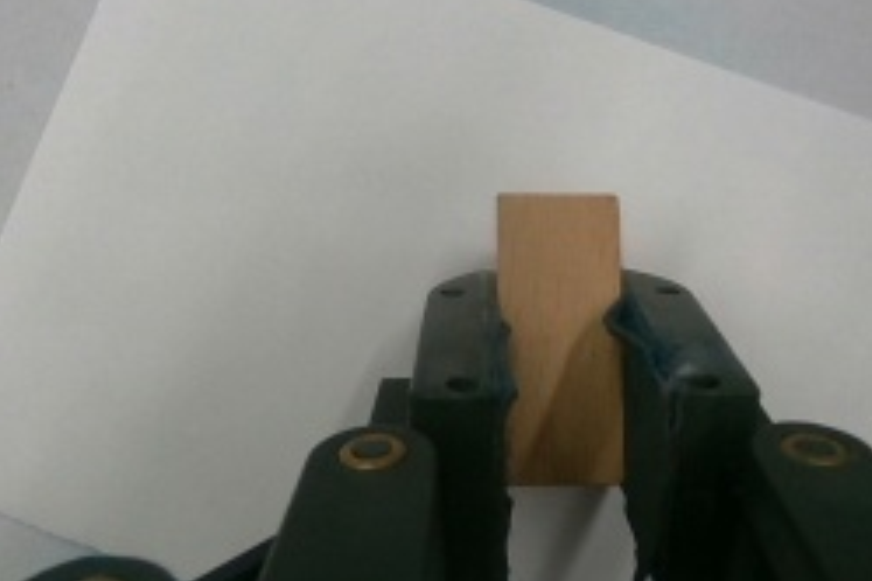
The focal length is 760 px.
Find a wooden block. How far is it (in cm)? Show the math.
Position in the image: (558, 229)
Edges: (557, 196), (563, 483)
Span in the image = √((563 − 557)² + (483 − 196)²) = 287 px
Real span ≈ 3.7 cm
Depth = focal length × real span / span in the image = 760 × 3.7 / 287 = 9.8 cm
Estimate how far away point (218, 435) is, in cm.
11.0
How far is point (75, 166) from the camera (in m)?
0.113
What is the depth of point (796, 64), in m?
0.116
